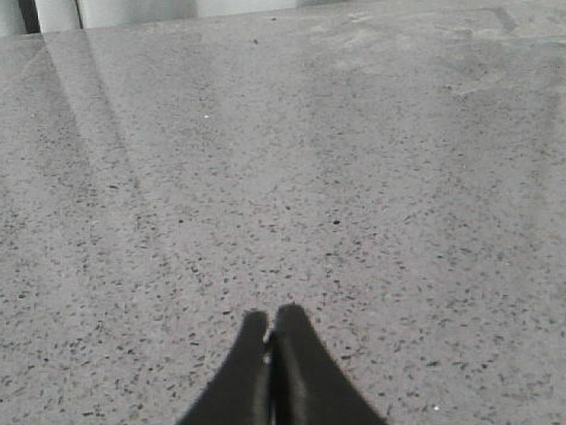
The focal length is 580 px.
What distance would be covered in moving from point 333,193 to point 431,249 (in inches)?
2.46

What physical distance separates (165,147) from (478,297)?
0.208m

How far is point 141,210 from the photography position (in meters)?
0.291

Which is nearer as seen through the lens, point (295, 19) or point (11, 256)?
point (11, 256)

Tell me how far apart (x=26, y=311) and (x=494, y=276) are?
0.603 ft

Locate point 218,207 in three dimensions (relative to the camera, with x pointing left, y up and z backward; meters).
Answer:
(0.032, 0.002, -0.288)

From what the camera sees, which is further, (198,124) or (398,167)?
(198,124)

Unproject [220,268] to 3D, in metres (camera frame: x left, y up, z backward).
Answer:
(0.026, -0.023, -0.246)

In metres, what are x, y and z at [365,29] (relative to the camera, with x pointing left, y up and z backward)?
(-0.075, 0.168, -0.530)

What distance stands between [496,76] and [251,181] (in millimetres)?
207

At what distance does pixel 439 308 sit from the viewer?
0.217 metres

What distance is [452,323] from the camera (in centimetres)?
21.0

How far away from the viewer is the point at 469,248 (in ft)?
0.805

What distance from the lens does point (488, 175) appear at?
293mm

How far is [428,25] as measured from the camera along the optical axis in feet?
1.710

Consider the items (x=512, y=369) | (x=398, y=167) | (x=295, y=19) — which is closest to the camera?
(x=512, y=369)

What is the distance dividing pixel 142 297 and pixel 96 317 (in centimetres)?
1.9

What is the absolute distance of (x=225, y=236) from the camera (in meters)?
0.266

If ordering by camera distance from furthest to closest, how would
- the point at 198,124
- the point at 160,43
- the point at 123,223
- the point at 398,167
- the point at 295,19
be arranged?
the point at 295,19 > the point at 160,43 > the point at 198,124 > the point at 398,167 > the point at 123,223

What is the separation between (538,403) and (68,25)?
1.911 feet

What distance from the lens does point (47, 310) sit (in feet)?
0.760

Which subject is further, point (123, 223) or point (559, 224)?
point (123, 223)

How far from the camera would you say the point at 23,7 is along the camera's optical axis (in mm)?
611
